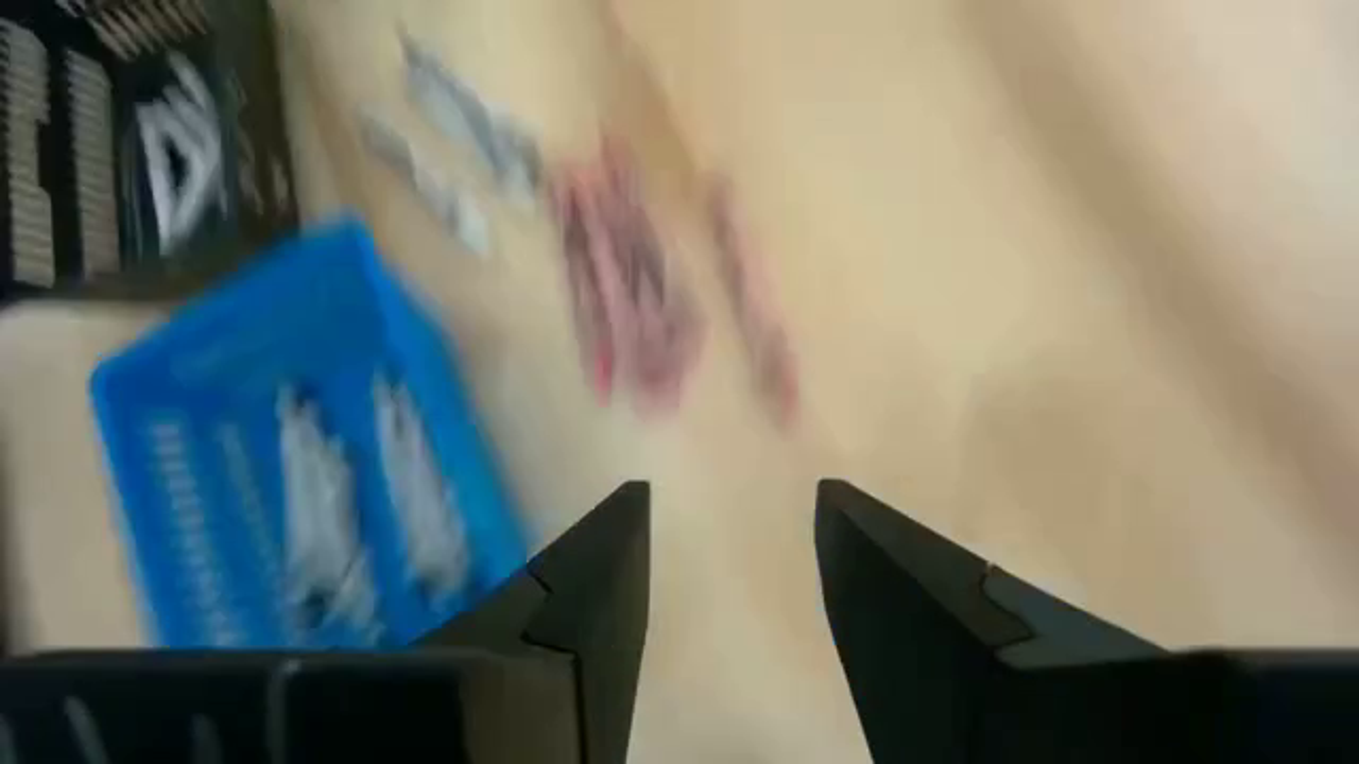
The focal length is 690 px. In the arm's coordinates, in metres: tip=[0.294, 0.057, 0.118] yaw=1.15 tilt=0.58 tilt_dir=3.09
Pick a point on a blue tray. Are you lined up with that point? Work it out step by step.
Blue tray: pixel (313, 321)
Spot straight below the gripper: (792, 509)
Error right in the picture ≈ -0.170 m
Error up in the picture ≈ 0.067 m
Picture right, in the arm's axes = (cos(yaw), sin(yaw)) = (cos(1.15), sin(1.15)) = (0.408, 0.913)
Picture up, in the arm's axes = (-sin(yaw), cos(yaw)) = (-0.913, 0.408)
Move = error right × picture right + error up × picture up = -0.170 × (0.408, 0.913) + 0.067 × (-0.913, 0.408) = (-0.131, -0.128) m
Target = tip + move = (0.294, 0.057) + (-0.131, -0.128) = (0.163, -0.071) m
Length of the move = √((-0.131)² + (-0.128)²) = 0.183 m
Lined up (within 0.02 m)? 0.183 ≥ 0.02, so no
